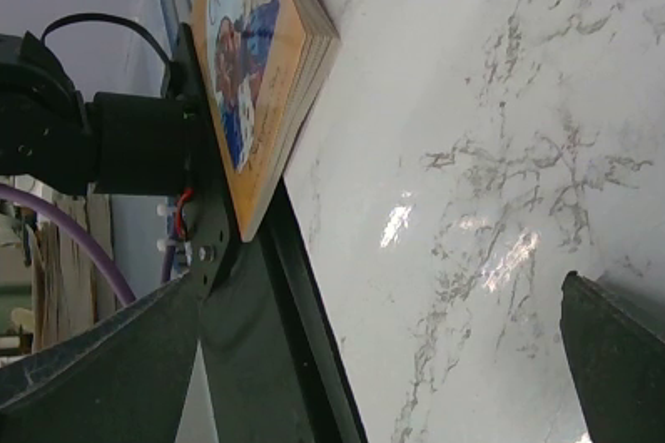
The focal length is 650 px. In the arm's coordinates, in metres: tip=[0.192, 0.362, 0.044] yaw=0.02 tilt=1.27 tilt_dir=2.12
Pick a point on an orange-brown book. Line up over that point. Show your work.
Orange-brown book: at (266, 40)
Going straight down, the gripper lands at: (515, 289)
Gap right in the picture ≈ -0.158 m
Gap up in the picture ≈ 0.114 m
Picture right, in the arm's axes = (cos(yaw), sin(yaw)) = (cos(0.02), sin(0.02)) = (1.000, 0.020)
Picture up, in the arm's axes = (-sin(yaw), cos(yaw)) = (-0.020, 1.000)
Move = gap right × picture right + gap up × picture up = -0.158 × (1.000, 0.020) + 0.114 × (-0.020, 1.000) = (-0.160, 0.111) m
New position = tip + move = (0.192, 0.362) + (-0.160, 0.111) = (0.032, 0.473) m
Distance to move = √((-0.160)² + 0.111²) = 0.195 m
Lined up before the move (within 0.02 m)? 0.195 ≥ 0.02, so no
